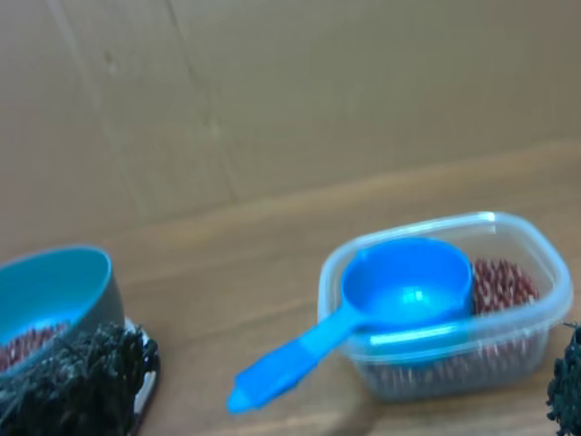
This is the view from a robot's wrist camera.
- Tool tip moves 50 centimetres along its heading. Still short of the bright blue bowl seen at [14, 318] afterwards?
- no
- sideways move needed to align with the bright blue bowl seen at [14, 318], in centimetres? Reply in plain English.
- It comes to 29.0 centimetres left.
